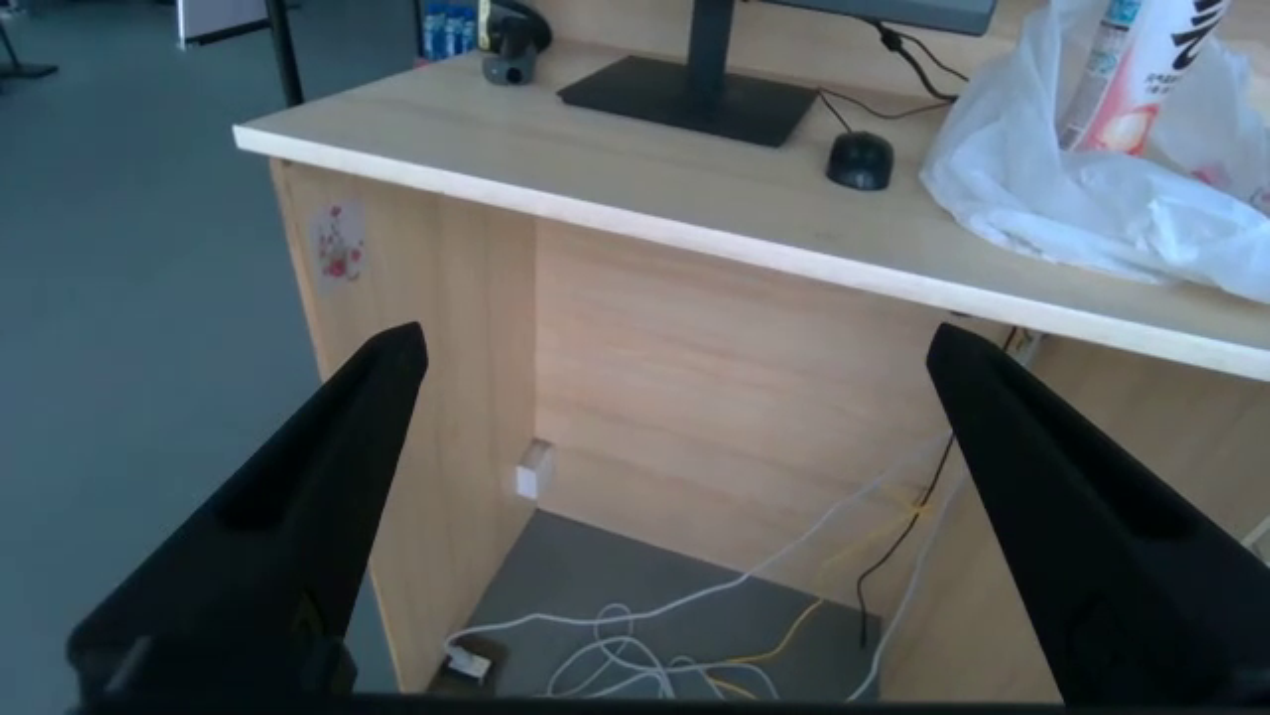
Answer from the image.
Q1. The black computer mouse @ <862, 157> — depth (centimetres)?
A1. It's roughly 53.4 centimetres from the lens.

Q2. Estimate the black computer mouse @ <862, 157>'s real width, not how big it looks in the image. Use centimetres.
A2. It measures about 4.9 centimetres.

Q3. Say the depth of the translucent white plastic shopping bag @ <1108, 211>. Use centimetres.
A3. 41.8 centimetres or so.

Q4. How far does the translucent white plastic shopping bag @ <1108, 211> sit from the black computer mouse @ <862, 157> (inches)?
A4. roughly 7.1 inches

